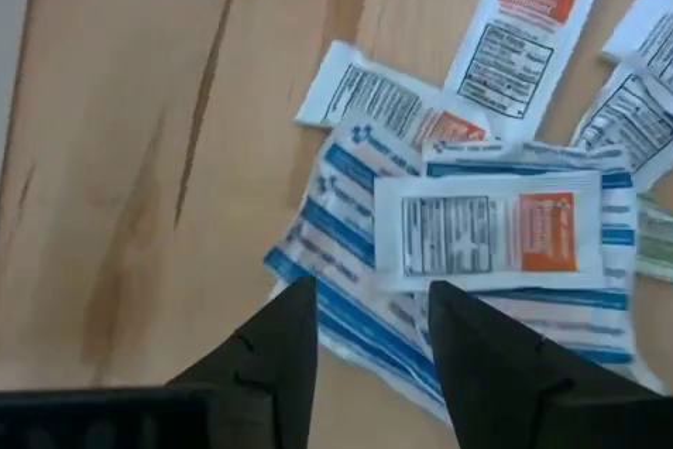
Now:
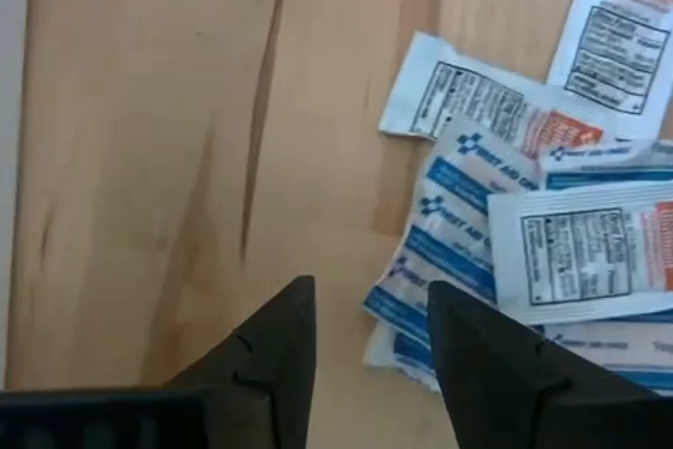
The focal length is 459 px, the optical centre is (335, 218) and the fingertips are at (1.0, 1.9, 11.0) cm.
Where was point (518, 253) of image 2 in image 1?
[396, 229]
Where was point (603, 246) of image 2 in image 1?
[469, 228]
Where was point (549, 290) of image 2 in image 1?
[420, 263]
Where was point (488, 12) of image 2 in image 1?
[398, 24]
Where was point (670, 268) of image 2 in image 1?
[528, 252]
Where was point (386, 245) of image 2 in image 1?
[288, 216]
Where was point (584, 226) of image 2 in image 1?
[455, 210]
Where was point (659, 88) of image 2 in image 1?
[540, 97]
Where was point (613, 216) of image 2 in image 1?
[480, 203]
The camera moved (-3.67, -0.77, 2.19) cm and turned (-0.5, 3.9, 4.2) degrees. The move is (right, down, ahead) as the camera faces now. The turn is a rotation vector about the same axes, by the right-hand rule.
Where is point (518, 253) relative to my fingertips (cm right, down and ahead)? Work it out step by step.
Match in image 1: (396, 229)
Lens distortion: small
With the camera's turn undone = (396, 229) rotated by (0.5, -3.9, -4.2) degrees = (365, 222)
Parallax in x = 365 - 518 = -153 px
Pixels from centre = 365 - 335 = 30 px
Depth = (focal length · move right - pixels from centre · move ahead) / parallax = (459 · (-3.67) - 30 · 2.19) / (-153) = (-1684.53 - 65.7) / (-153) = -1750.23 / (-153) = 11.4 cm
Right of the camera = (x - centre x) · depth / focal length = (518 - 335) · 11.4 / 459 = 4.5 cm
Down from the camera = (y - centre y) · depth / focal length = (253 - 218) · 11.4 / 459 = 0.9 cm
Offset = (right, down, depth) - fingertips = (4.5, 0.9, 11.4) - (1.0, 1.9, 11.0) = (3.5, -1.0, 0.4) cm
Between the fingers? maybe
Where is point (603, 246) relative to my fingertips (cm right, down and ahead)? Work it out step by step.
Match in image 1: (469, 228)
Lens distortion: small
With the camera's turn undone = (469, 228) rotated by (0.5, -3.9, -4.2) degrees = (436, 215)
Parallax in x = 436 - 603 = -167 px
Pixels from centre = 436 - 335 = 101 px
Depth = (focal length · move right - pixels from centre · move ahead) / parallax = (459 · (-3.67) - 101 · 2.19) / (-167) = (-1684.53 - 221.19) / (-167) = -1905.72 / (-167) = 11.4 cm
Right of the camera = (x - centre x) · depth / focal length = (603 - 335) · 11.4 / 459 = 6.7 cm
Down from the camera = (y - centre y) · depth / focal length = (246 - 218) · 11.4 / 459 = 0.7 cm
Offset = (right, down, depth) - fingertips = (6.7, 0.7, 11.4) - (1.0, 1.9, 11.0) = (5.7, -1.2, 0.4) cm
Between the fingers? no
